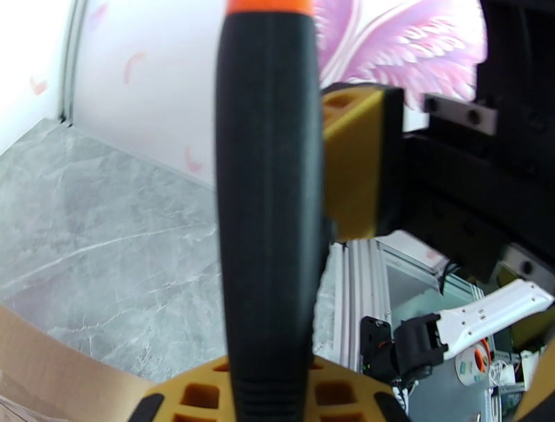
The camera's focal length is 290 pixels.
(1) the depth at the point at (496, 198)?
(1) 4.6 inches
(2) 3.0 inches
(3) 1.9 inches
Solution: 2
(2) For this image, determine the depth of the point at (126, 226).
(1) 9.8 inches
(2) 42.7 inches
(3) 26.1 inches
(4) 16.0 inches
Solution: 4
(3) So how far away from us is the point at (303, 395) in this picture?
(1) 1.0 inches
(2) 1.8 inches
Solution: 2
